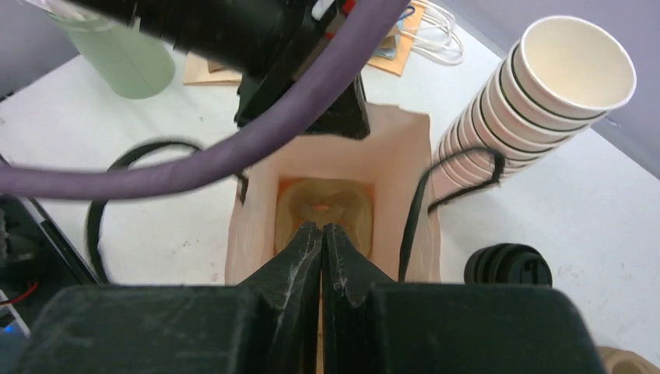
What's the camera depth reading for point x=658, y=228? About 507 mm.
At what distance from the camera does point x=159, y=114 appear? About 519 mm.
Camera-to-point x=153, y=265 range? About 447 mm.
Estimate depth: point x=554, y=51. About 272 mm.
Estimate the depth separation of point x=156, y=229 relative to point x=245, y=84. About 283 mm.
